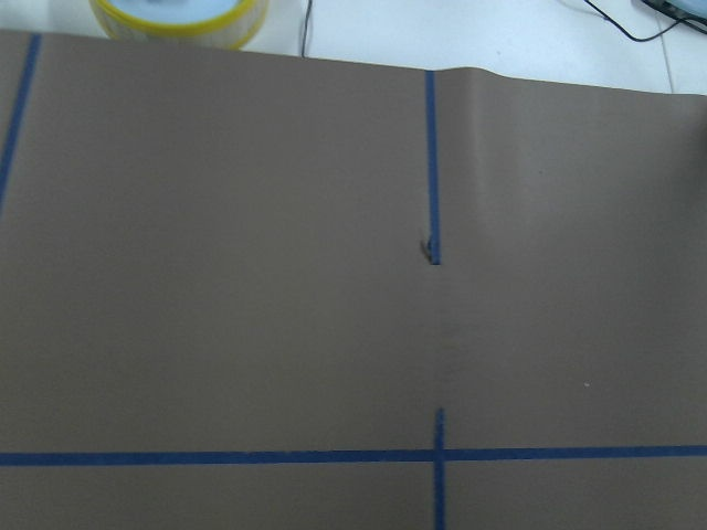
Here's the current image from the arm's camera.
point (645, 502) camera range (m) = 0.47
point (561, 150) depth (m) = 0.57
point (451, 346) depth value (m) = 0.49
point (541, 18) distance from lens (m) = 0.67
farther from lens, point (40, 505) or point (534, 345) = point (534, 345)
